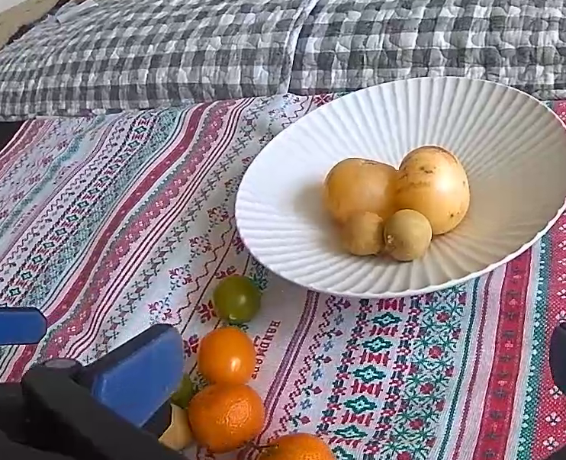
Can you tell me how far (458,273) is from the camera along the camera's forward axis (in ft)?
0.876

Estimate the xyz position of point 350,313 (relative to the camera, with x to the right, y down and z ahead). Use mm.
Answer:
(38, 47, 319)

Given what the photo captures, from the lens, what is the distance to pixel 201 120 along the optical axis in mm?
528

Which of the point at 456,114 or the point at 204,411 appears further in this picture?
the point at 456,114

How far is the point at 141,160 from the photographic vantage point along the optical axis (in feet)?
1.696

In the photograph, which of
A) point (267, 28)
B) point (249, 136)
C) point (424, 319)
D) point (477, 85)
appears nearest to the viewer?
point (424, 319)

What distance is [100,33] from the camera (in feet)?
2.216

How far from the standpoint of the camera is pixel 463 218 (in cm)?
32.9

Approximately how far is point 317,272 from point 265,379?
6.6 centimetres

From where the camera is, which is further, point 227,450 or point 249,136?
point 249,136

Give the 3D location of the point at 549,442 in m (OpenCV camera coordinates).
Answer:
(0.113, 0.096, 0.217)

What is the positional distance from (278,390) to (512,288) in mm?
136

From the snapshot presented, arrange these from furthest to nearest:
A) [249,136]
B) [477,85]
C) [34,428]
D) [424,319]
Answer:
[249,136], [477,85], [424,319], [34,428]

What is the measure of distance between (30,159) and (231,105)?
270 mm

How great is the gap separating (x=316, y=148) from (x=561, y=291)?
7.91 inches

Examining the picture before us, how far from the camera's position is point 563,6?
0.407 m

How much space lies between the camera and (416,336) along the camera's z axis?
0.947 ft

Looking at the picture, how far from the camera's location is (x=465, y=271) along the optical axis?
26.7 cm

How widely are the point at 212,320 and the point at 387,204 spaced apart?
0.130 metres

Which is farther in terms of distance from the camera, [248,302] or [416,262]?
[248,302]

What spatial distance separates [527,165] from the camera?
322 mm

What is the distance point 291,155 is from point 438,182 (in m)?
0.125

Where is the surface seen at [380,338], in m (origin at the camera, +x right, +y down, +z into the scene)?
(0.051, 0.058, 0.297)
